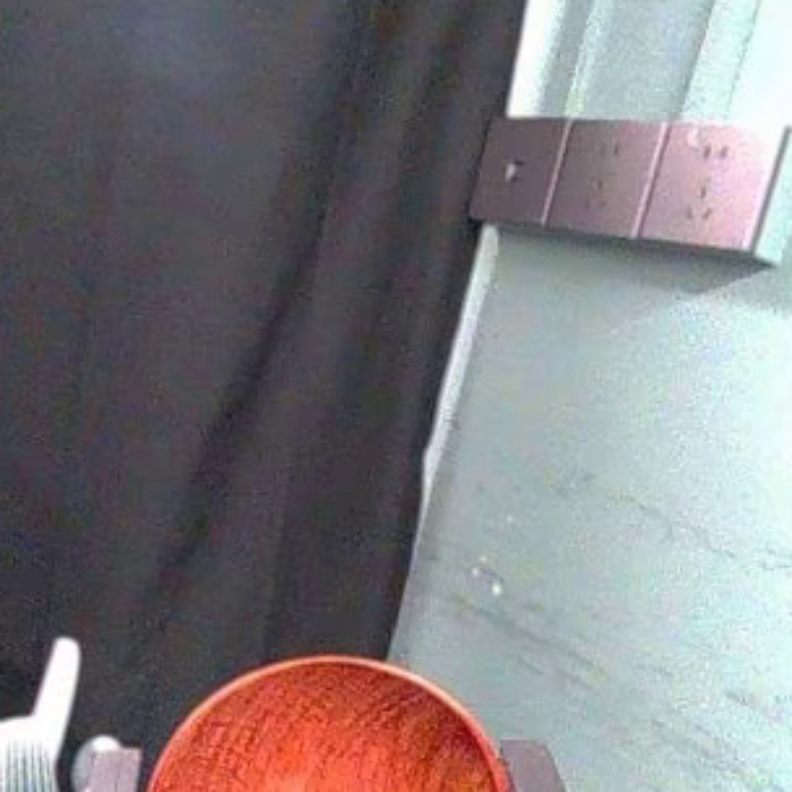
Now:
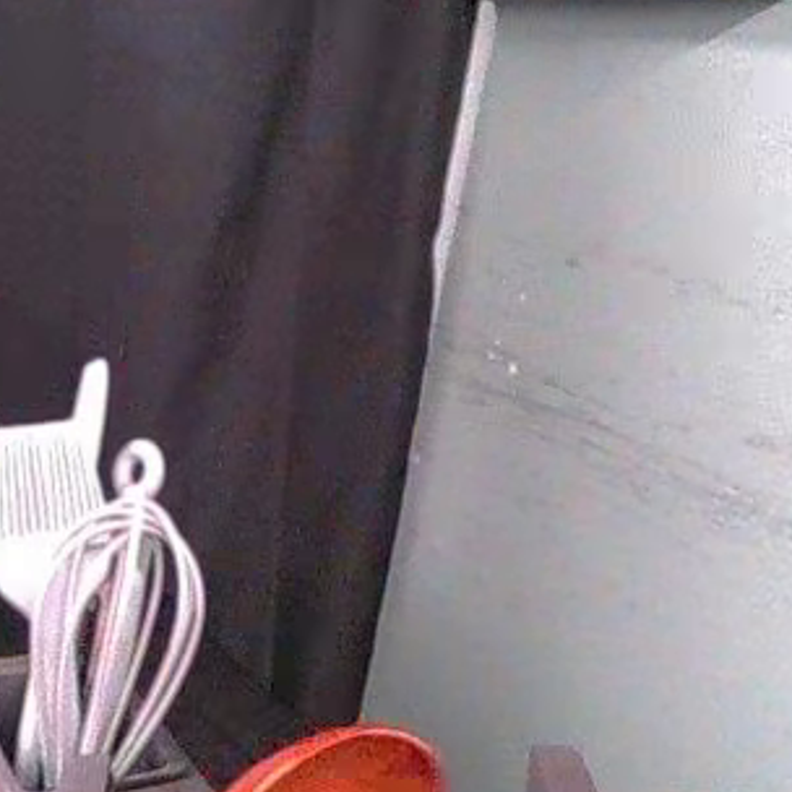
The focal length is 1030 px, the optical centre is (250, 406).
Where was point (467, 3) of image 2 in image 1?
[471, 229]
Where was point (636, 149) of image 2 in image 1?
[629, 388]
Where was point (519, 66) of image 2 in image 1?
[517, 293]
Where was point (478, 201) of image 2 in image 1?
[471, 417]
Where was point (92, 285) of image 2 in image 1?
[81, 469]
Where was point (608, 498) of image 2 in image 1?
[586, 736]
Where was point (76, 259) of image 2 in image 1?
[68, 443]
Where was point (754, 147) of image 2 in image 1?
[743, 402]
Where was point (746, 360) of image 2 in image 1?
[731, 613]
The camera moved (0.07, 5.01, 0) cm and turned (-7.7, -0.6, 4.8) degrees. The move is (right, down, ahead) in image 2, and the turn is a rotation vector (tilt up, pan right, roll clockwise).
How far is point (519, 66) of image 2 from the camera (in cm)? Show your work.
Same point in image 1: (517, 293)
Lens distortion: small
With the camera's turn undone = (517, 293) rotated by (7.7, 0.6, -4.8) degrees = (519, 126)
Parallax in y = 126 - 66 = 60 px
Pixels from centre = 126 - 406 = -280 px
Depth = (focal length · move down - pixels from centre · move ahead) / parallax = (1030 · 5.01 - (-280) · 0) / 60 = (5160.3 - 0) / 60 = 5160.3 / 60 = 86.0 cm
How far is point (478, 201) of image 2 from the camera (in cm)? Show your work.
Same point in image 1: (471, 417)
Lens distortion: small
With the camera's turn undone = (471, 417) rotated by (7.7, 0.6, -4.8) degrees = (479, 259)
Parallax in y = 259 - 201 = 58 px
Pixels from centre = 259 - 406 = -147 px
Depth = (focal length · move down - pixels from centre · move ahead) / parallax = (1030 · 5.01 - (-147) · 0) / 58 = (5160.3 - 0) / 58 = 5160.3 / 58 = 89.0 cm
